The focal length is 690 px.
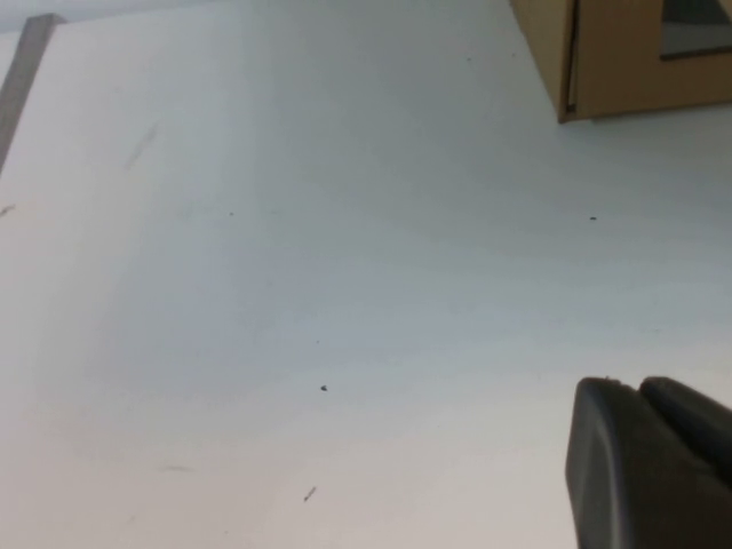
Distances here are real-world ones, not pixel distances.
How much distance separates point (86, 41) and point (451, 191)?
46.0cm

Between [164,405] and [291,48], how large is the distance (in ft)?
1.241

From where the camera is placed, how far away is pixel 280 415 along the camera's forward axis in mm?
334

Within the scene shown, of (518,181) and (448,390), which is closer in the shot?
(448,390)

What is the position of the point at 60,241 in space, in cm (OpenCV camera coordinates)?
(-19.8, -2.6, 46.1)

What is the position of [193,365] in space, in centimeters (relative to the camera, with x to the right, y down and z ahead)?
(-8.7, 4.4, 36.5)

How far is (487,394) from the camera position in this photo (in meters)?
0.323

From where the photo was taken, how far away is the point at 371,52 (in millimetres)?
585

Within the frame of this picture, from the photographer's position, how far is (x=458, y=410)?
0.320 m

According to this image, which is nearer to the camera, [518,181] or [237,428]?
[237,428]

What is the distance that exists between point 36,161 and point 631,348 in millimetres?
450

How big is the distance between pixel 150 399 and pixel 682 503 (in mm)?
316

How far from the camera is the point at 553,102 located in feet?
1.550

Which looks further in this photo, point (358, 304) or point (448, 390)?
point (358, 304)

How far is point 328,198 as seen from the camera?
446 mm

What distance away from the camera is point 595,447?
0.090 meters

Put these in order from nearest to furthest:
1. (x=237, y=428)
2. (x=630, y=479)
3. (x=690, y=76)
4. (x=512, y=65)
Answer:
(x=630, y=479) → (x=237, y=428) → (x=690, y=76) → (x=512, y=65)

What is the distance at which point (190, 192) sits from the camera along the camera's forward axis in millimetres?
477

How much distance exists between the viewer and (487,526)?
0.282 metres

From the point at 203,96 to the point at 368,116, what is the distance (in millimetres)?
152

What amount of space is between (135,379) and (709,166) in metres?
0.343

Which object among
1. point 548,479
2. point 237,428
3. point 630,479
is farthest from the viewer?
point 237,428

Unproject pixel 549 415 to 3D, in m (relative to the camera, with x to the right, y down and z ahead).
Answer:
(0.084, 0.060, 0.310)
